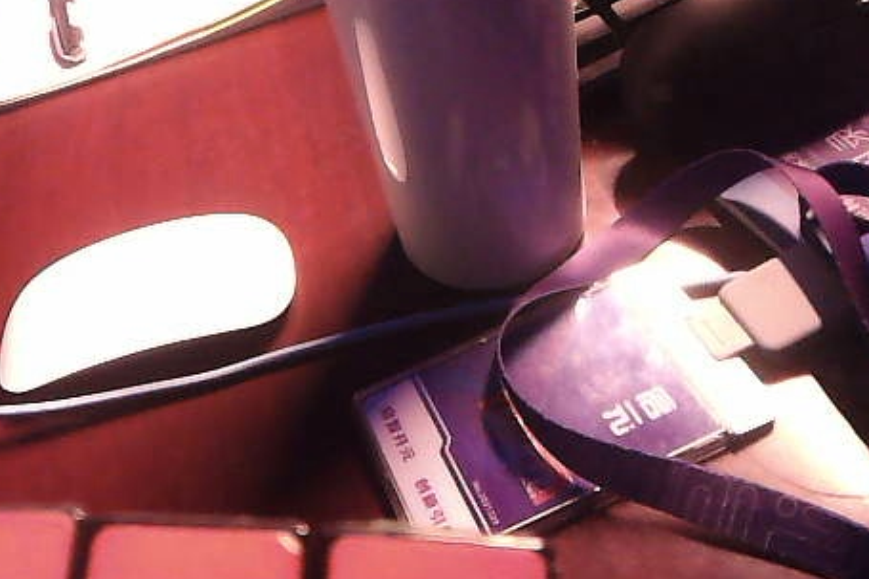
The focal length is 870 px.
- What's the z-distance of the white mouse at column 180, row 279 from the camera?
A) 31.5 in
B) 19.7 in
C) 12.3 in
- C)
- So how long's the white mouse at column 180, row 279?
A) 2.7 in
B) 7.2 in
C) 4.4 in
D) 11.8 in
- C)
